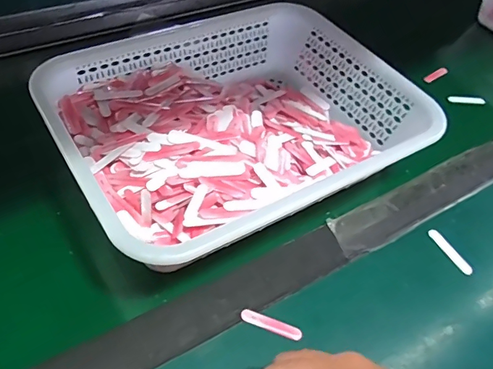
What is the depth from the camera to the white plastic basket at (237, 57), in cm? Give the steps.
Opposite edges: (105, 235), (416, 85)
Actual size across the view: about 36.3 cm
Apparent size = sqrt((416 - 105)^2 + (235 - 85)^2) = 345 px
Focal length: about 430 px
Depth = focal length * actual size / apparent size = 430 * 36.3 / 345 = 45.2 cm
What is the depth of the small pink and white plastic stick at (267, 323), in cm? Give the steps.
Opposite edges: (240, 312), (302, 336)
Actual size across the view: about 5.6 cm
Apparent size = sqrt((302 - 240)^2 + (336 - 312)^2) = 66 px
Depth = focal length * actual size / apparent size = 430 * 5.6 / 66 = 36.5 cm
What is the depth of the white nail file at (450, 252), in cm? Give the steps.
Opposite edges: (429, 230), (471, 274)
Actual size across the view: about 6.0 cm
Apparent size = sqrt((471 - 429)^2 + (274 - 230)^2) = 61 px
Depth = focal length * actual size / apparent size = 430 * 6.0 / 61 = 42.3 cm
